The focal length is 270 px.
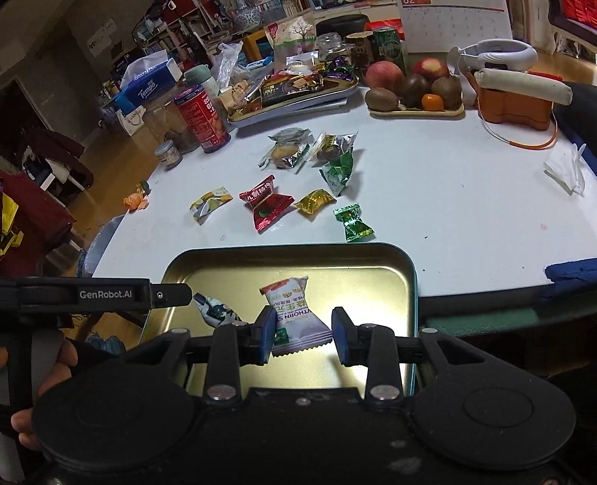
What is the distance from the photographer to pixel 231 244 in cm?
38.6

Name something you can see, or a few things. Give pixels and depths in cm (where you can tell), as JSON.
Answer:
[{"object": "orange box", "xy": [515, 105], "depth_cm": 33.0}, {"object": "red packet", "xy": [265, 203], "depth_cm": 37.4}, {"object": "dark silver packet", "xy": [216, 312]}, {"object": "gold tin tray", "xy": [284, 248], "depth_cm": 30.4}, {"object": "white hawthorn packet", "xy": [295, 317], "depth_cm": 13.4}, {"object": "green candy", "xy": [353, 223], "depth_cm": 32.3}]

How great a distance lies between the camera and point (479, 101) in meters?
0.372

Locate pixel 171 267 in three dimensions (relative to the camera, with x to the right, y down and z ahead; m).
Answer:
(-0.178, 0.031, 0.340)

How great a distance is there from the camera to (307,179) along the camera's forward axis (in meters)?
0.419

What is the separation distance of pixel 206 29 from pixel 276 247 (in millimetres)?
2999

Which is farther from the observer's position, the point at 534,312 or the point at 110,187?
the point at 110,187

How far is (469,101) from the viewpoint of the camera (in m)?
0.407

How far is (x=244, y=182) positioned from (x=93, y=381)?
0.448 m

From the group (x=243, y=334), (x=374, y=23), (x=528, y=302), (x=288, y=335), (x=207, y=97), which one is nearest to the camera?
(x=243, y=334)

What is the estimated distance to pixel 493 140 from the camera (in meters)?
0.349

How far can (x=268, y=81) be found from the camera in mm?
580

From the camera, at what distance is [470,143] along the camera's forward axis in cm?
36.2

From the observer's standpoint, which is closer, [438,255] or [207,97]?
[438,255]

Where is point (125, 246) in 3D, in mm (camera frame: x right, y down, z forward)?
(-371, 4, 492)

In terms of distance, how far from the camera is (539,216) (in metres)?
0.252

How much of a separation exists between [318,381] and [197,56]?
3.023 meters

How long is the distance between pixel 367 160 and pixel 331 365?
299mm
